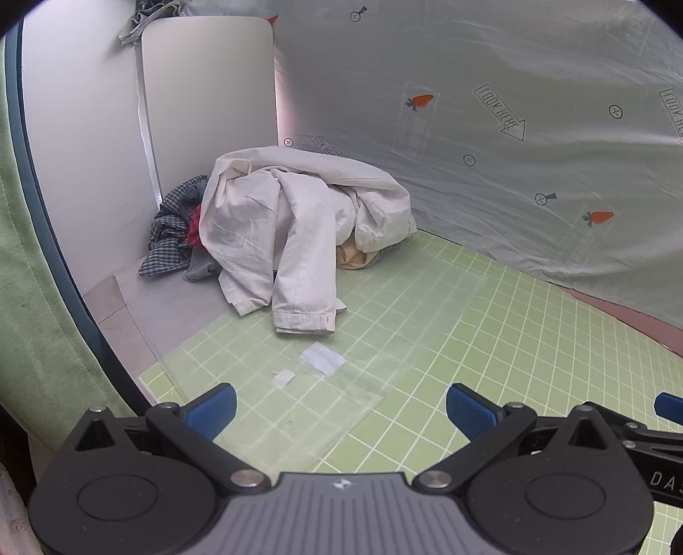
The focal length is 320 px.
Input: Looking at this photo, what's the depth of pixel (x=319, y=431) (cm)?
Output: around 36.5 centimeters
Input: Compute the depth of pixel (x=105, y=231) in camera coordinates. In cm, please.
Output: around 55.4 centimeters
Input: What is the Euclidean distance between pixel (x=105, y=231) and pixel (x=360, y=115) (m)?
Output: around 0.671 meters
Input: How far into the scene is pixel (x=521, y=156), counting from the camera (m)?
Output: around 0.541 meters
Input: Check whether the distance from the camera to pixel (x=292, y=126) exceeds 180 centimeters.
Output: no
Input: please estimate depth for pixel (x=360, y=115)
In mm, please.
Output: around 698 millimeters
